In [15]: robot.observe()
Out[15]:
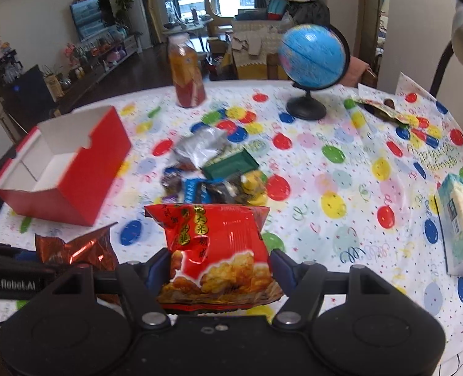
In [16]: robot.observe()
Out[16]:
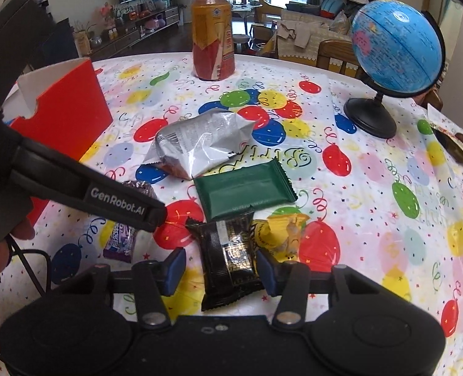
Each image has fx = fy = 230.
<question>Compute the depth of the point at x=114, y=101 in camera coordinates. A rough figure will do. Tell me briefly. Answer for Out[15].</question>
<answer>The point at x=114, y=101 sits about 627 millimeters away.</answer>
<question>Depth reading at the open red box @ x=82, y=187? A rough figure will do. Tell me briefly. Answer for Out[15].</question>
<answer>That's 303 millimeters.</answer>
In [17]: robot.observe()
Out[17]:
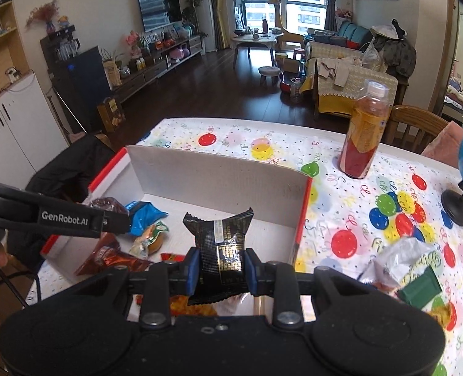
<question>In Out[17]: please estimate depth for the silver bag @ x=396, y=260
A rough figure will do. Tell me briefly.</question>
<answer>It's 252 millimeters away.</answer>
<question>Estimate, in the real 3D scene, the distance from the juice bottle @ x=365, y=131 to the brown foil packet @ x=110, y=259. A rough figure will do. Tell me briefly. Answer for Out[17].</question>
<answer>That's roughly 423 millimeters.</answer>
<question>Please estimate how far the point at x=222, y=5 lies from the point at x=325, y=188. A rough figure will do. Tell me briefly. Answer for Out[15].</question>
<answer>It's about 4966 millimeters.</answer>
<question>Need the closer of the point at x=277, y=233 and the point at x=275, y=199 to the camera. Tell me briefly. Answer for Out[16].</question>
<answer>I'd say the point at x=277, y=233.</answer>
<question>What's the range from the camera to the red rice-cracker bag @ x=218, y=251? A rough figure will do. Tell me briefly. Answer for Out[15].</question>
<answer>About 115 millimeters.</answer>
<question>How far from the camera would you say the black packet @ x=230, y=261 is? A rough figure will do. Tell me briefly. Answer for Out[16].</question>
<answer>Looks like 147 millimeters.</answer>
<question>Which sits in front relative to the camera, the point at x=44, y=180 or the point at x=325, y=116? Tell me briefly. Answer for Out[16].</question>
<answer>Pretty sure it's the point at x=44, y=180.</answer>
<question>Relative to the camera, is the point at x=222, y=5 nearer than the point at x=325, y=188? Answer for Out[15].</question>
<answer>No</answer>
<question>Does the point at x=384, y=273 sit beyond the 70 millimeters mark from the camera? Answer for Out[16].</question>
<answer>Yes</answer>
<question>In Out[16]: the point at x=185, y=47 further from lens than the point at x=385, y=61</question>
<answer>Yes</answer>
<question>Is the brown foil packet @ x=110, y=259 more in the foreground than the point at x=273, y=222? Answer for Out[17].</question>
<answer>Yes</answer>
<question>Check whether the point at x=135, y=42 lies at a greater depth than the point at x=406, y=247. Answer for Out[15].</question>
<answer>Yes</answer>
